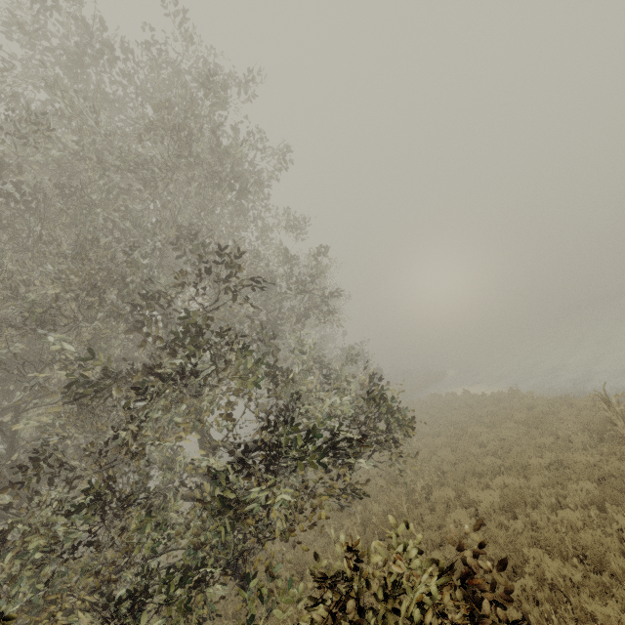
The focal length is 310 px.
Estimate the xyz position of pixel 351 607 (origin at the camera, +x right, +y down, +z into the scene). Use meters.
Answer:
(0.38, 2.93, 3.10)

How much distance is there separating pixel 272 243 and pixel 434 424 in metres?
14.7

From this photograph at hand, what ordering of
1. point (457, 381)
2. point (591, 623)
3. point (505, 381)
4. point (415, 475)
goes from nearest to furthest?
point (591, 623), point (415, 475), point (505, 381), point (457, 381)

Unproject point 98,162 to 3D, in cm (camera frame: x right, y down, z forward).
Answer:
(-440, -307, 641)

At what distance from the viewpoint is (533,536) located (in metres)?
7.16

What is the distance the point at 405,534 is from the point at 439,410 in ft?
43.5

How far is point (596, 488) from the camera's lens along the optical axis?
7867 millimetres

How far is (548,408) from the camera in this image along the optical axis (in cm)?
1443

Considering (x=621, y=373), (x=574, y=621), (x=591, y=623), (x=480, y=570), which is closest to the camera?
(x=591, y=623)

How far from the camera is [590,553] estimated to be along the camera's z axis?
6.02 m

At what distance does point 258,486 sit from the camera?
504 centimetres

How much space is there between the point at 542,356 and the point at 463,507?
88.3ft

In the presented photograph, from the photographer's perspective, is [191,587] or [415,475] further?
[415,475]

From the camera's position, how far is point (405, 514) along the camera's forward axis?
32.7ft

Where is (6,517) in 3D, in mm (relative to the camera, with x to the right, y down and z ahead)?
(-5867, 3920, 5988)

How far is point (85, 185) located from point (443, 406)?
21.6m

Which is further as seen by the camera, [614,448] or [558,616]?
[614,448]

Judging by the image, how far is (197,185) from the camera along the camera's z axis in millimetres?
7875

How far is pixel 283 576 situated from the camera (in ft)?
28.3

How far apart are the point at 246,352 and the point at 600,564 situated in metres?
7.74

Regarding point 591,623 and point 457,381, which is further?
point 457,381
